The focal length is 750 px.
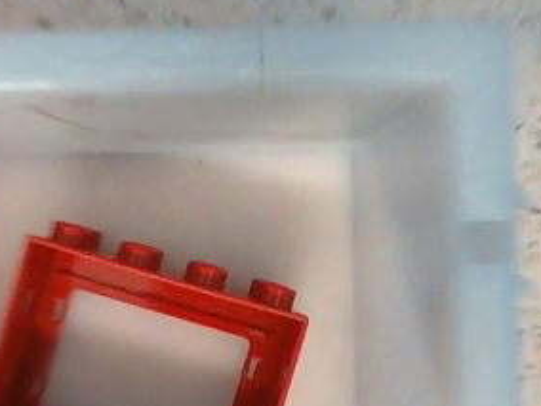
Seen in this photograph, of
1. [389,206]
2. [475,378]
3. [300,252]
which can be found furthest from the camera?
[300,252]

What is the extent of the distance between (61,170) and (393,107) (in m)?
0.090

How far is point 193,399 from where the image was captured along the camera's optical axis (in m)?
0.191

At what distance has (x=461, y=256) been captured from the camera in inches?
4.84

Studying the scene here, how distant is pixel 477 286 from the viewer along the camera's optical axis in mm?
122

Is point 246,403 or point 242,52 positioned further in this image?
point 246,403

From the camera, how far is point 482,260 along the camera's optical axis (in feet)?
0.401

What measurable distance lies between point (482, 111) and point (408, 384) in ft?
0.192

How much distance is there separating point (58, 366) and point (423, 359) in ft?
0.321

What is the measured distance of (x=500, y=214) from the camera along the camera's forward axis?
0.404 feet

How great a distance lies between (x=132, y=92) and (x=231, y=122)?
0.039 metres

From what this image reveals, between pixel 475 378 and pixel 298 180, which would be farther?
pixel 298 180

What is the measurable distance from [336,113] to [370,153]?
0.042m

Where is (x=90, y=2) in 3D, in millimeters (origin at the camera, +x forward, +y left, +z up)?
(196, 48, 53)

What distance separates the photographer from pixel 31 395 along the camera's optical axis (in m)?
0.183

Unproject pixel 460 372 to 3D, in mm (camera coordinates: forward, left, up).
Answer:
(123, -30, -27)

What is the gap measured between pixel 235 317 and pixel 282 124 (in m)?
0.049

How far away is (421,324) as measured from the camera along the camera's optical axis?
142 millimetres

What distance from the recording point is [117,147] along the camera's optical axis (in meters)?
0.188

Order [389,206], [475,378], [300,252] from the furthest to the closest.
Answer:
[300,252] → [389,206] → [475,378]

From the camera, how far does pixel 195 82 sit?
125 millimetres

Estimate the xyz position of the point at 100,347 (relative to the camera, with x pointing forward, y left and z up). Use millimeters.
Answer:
(190, 45, -38)

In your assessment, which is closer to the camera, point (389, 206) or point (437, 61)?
point (437, 61)
